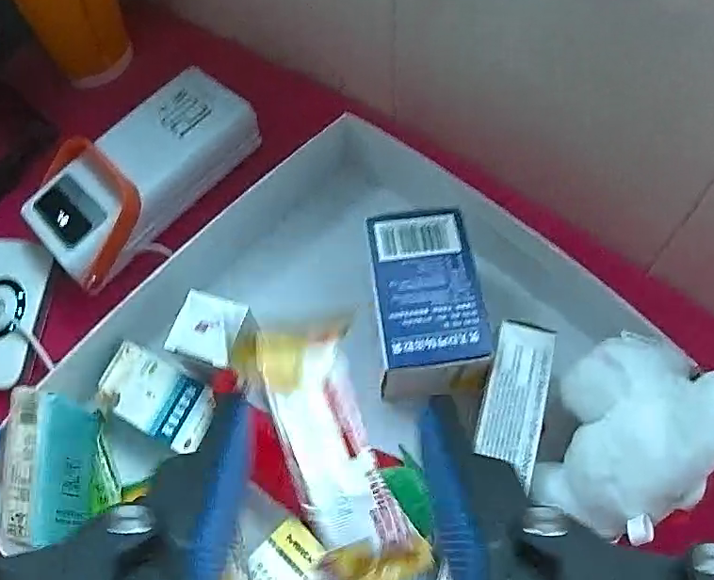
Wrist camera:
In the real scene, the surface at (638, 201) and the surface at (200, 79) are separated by 277 millimeters, point to point.
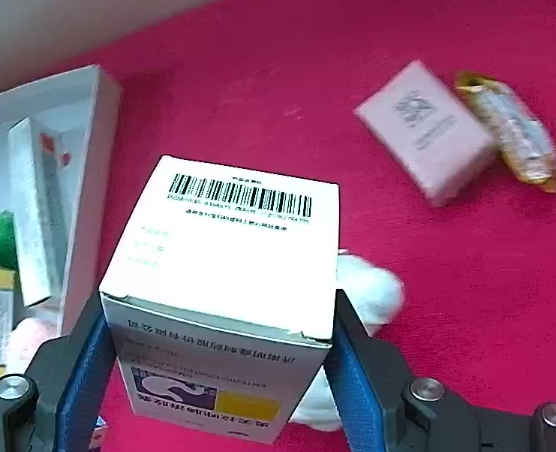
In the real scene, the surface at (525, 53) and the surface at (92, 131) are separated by 324 millimeters, point to point.
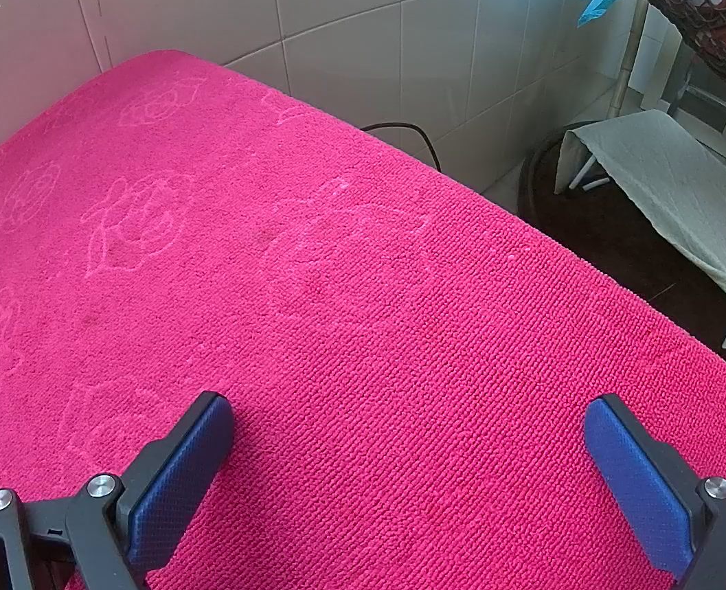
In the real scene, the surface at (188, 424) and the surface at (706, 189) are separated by 1074 millimeters, point to point.
